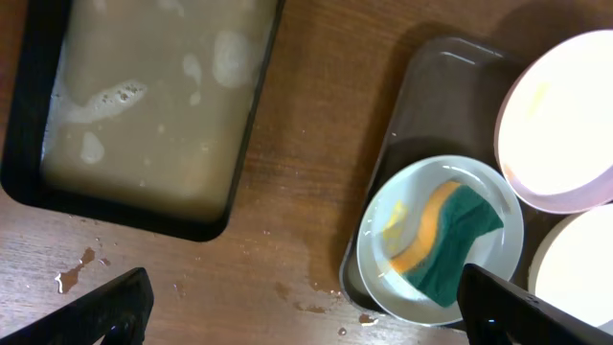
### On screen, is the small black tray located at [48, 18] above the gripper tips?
yes

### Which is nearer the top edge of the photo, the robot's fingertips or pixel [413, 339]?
the robot's fingertips

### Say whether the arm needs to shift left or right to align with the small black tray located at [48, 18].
left

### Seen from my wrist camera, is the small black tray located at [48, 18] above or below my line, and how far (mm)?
up: 75

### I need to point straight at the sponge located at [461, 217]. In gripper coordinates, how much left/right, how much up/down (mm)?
right: 156, then down: 106

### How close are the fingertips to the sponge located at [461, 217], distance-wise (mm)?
269

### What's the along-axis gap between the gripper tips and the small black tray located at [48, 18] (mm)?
212

